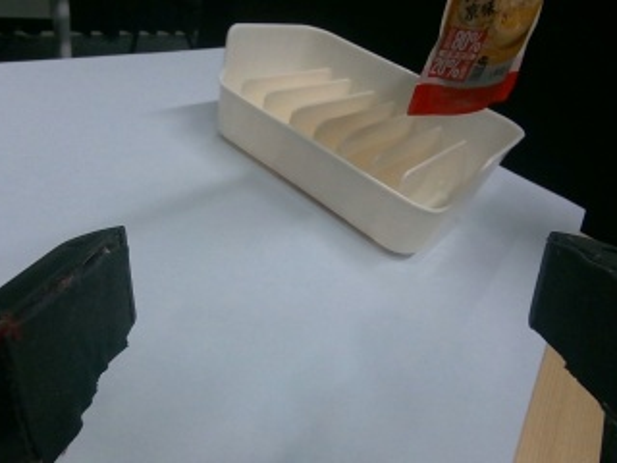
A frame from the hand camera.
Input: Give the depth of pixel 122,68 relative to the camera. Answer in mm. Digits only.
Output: 438
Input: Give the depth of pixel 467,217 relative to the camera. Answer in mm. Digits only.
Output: 402
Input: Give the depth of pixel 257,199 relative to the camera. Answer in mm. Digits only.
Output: 323
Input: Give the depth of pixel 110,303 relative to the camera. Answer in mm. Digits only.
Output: 74
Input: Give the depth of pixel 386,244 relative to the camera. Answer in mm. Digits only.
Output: 312
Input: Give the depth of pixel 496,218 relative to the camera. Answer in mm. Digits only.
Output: 415
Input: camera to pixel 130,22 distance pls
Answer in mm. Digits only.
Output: 2083
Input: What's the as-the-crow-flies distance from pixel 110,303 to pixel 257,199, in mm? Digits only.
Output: 251
